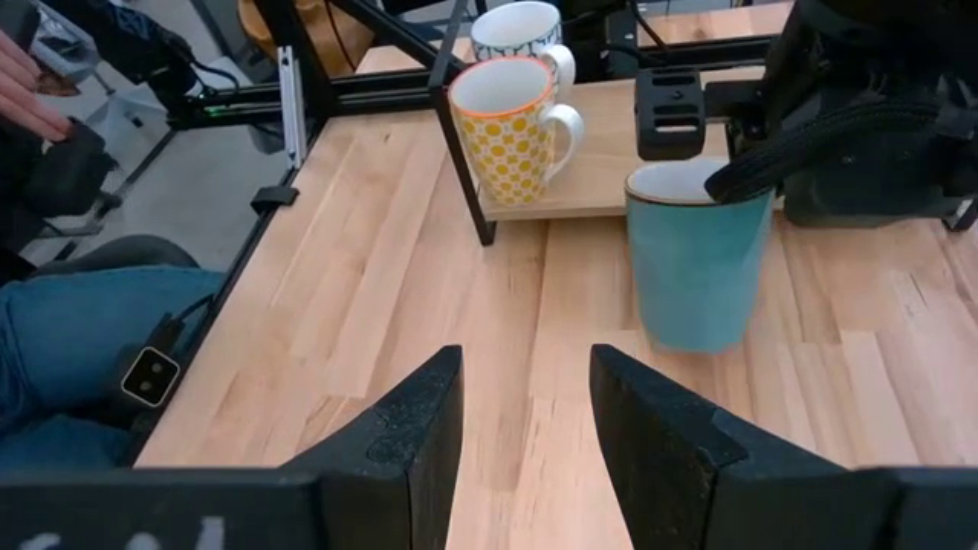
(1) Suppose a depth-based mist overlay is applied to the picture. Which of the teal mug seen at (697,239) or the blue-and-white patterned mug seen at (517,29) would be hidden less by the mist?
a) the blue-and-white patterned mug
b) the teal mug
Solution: b
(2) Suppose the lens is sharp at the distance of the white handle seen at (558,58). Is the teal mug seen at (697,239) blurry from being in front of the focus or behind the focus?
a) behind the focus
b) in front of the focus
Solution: b
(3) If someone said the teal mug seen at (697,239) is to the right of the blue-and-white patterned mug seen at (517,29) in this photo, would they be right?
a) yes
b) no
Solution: a
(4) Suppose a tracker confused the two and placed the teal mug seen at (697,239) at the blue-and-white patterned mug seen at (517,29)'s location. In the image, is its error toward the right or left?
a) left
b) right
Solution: a
